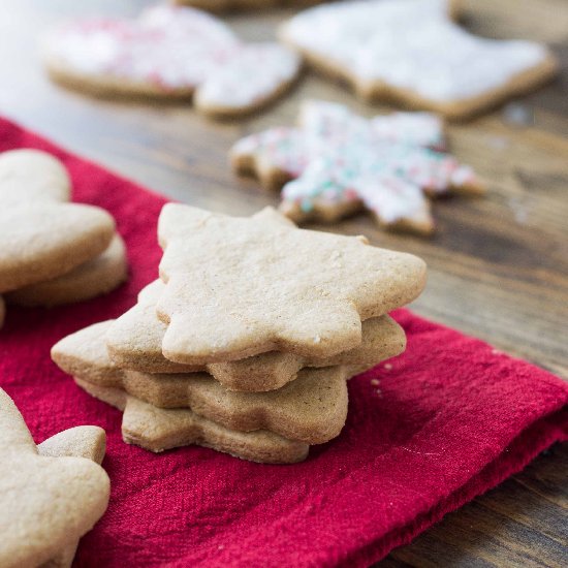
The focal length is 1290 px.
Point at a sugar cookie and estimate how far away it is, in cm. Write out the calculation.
Position in the image: (247, 372)
Opposite edges: (106, 343), (402, 351)
Span in the image = √((402 − 106)² + (351 − 343)²) = 296 px
Physical span ≈ 7.4 cm
Distance from the camera = focal length × physical span / span in the image = 1290 × 7.4 / 296 = 32.2 cm
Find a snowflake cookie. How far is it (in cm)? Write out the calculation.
Position in the image: (356, 165)
Opposite edges: (230, 155), (474, 176)
Span in the image = √((474 − 230)² + (176 − 155)²) = 245 px
Physical span ≈ 8.7 cm
Distance from the camera = focal length × physical span / span in the image = 1290 × 8.7 / 245 = 45.8 cm
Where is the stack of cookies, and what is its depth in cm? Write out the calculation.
Position in the image: (244, 335)
Opposite edges: (83, 387), (423, 279)
Span in the image = √((423 − 83)² + (387 − 279)²) = 357 px
Physical span ≈ 9.0 cm
Distance from the camera = focal length × physical span / span in the image = 1290 × 9.0 / 357 = 32.5 cm
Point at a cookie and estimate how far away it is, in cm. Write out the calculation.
Position in the image: (211, 399)
Opposite edges: (52, 357), (345, 417)
Span in the image = √((345 − 52)² + (417 − 357)²) = 299 px
Physical span ≈ 7.6 cm
Distance from the camera = focal length × physical span / span in the image = 1290 × 7.6 / 299 = 32.8 cm
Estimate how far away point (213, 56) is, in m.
0.53
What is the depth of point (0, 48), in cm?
55.3
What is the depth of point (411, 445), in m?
0.33
